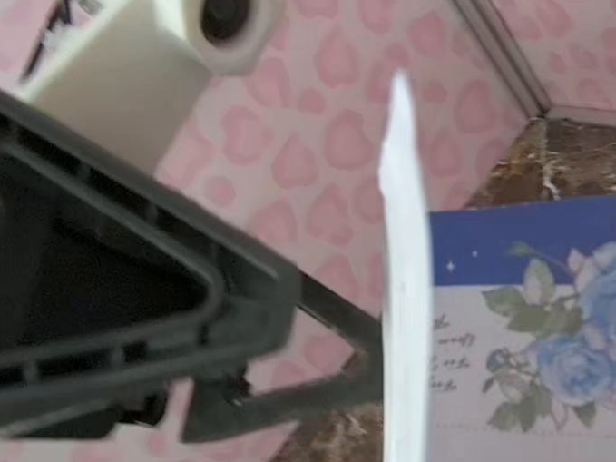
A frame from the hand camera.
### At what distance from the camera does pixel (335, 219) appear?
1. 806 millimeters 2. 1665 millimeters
1.

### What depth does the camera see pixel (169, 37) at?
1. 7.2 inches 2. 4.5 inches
1.

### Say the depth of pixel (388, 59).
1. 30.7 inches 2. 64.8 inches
1.

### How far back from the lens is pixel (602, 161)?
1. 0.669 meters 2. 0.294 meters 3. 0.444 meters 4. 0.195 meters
1.

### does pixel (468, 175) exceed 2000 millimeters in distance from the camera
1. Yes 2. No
2.

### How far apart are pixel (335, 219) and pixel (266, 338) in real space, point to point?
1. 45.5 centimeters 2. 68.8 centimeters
2.

